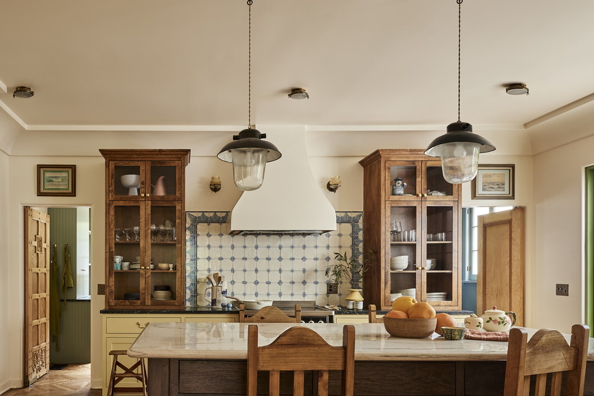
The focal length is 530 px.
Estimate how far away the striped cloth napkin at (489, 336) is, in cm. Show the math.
Edges: (465, 334), (509, 336)
Real size ≈ 20.3 cm
Size in the image = sqrt((509 - 465)^2 + (336 - 334)^2) = 44 px
Distance = focal length * real size / size in the image = 530 * 20.3 / 44 = 244.5 cm
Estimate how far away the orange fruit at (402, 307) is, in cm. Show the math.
Edges: (392, 302), (417, 302)
Real size ≈ 11.9 cm
Size in the image = 417 - 392 = 25 px
Distance = focal length * real size / size in the image = 530 * 11.9 / 25 = 252.3 cm
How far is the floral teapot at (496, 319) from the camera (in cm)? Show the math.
Edges: (480, 315), (516, 315)
Real size ≈ 17.1 cm
Size in the image = 516 - 480 = 36 px
Distance = focal length * real size / size in the image = 530 * 17.1 / 36 = 251.8 cm
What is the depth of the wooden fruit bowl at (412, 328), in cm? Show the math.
Edges: (384, 326), (435, 327)
Real size ≈ 23.9 cm
Size in the image = sqrt((435 - 384)^2 + (327 - 326)^2) = 51 px
Distance = focal length * real size / size in the image = 530 * 23.9 / 51 = 248.4 cm
